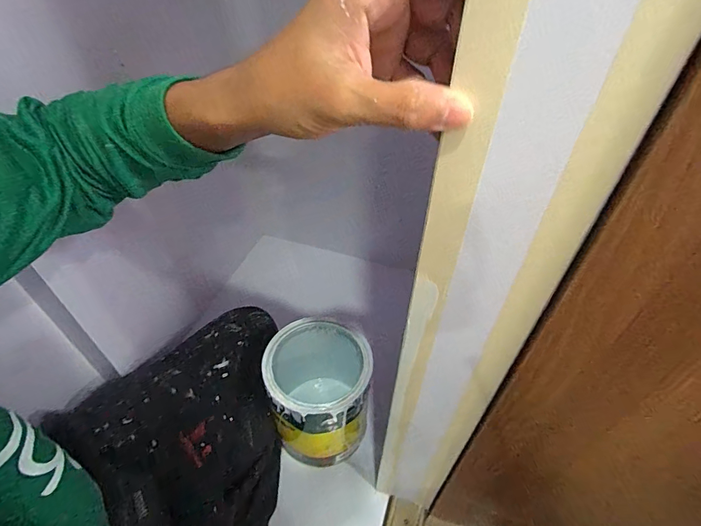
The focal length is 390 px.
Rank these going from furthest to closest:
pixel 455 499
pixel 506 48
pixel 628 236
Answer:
pixel 455 499
pixel 628 236
pixel 506 48

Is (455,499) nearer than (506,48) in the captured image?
No

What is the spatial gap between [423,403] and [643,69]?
1.116 ft

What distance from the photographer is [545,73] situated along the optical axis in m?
0.170

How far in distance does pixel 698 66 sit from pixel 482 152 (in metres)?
0.085

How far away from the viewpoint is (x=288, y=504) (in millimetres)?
621

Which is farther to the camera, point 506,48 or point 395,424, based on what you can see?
point 395,424

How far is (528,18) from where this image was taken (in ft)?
0.521

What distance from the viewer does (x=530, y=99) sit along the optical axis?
178mm

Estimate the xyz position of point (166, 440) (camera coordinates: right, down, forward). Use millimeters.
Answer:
(-256, 247, 545)

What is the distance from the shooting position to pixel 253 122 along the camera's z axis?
8.59 inches

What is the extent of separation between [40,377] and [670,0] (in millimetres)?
828

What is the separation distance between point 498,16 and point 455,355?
0.817 ft

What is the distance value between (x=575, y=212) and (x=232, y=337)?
1.907ft

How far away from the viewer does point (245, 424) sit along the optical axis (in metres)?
0.610

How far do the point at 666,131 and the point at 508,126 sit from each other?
6.3cm

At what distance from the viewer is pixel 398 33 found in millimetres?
206

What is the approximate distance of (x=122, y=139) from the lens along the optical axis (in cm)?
28.3

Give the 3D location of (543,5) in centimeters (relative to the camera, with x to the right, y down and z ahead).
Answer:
(7.6, -10.1, 15.4)

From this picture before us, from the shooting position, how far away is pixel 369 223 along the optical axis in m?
0.974

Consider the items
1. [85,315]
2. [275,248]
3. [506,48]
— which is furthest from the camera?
[275,248]

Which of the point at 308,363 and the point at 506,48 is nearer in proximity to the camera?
the point at 506,48

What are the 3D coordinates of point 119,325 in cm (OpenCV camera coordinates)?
(-42.2, 11.3, 71.3)
